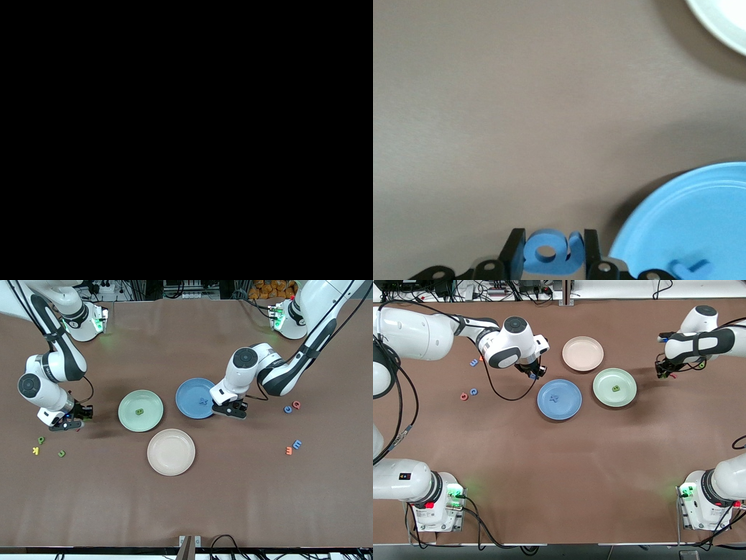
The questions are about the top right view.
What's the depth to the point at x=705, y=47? 21.7cm from the camera.
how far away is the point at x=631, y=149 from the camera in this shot About 22.2cm.
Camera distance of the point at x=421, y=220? 23.0cm or so.
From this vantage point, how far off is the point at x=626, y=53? About 22.0cm from the camera.
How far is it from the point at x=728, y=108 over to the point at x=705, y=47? Estimated: 5.2cm.
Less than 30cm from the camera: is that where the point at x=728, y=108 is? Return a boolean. true
